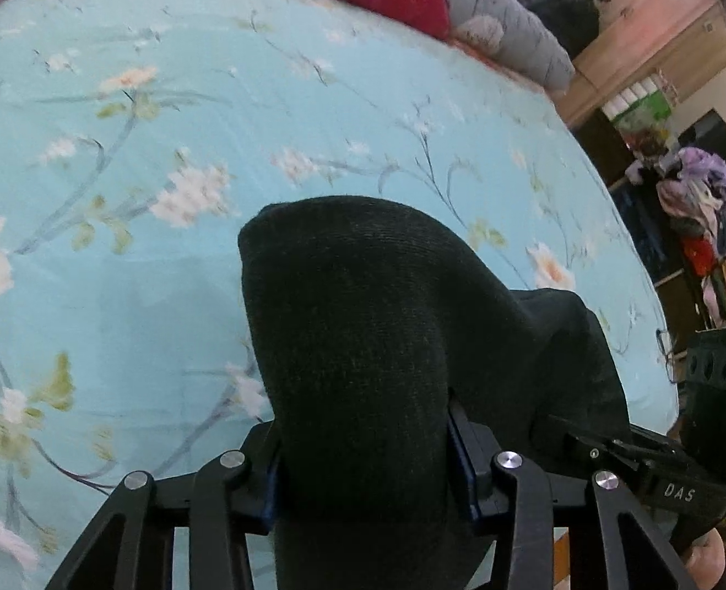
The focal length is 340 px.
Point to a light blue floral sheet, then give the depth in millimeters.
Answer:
(157, 156), 226 millimeters

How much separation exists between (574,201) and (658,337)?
340 mm

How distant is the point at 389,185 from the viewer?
328mm

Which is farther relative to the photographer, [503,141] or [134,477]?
[503,141]

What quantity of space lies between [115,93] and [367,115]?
0.293 meters

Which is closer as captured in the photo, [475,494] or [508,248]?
[475,494]

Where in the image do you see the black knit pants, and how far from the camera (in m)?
[361,334], 0.089 m

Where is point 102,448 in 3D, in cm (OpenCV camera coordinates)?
(-14.0, 8.0, 12.8)

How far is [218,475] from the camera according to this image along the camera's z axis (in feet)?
0.226

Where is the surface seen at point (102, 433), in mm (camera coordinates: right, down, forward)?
(-141, 73, 132)

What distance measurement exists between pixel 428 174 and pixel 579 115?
8.091 ft

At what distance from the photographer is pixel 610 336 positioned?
1.337ft

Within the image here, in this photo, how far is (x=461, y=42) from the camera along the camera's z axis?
81.0cm

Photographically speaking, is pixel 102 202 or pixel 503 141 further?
pixel 503 141

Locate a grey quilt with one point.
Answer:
[504, 25]

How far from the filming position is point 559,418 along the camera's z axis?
0.157 meters

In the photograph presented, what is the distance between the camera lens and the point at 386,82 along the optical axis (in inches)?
17.56

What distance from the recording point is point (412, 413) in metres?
0.088

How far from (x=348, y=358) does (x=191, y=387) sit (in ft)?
0.423

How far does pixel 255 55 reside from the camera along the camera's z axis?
1.123ft
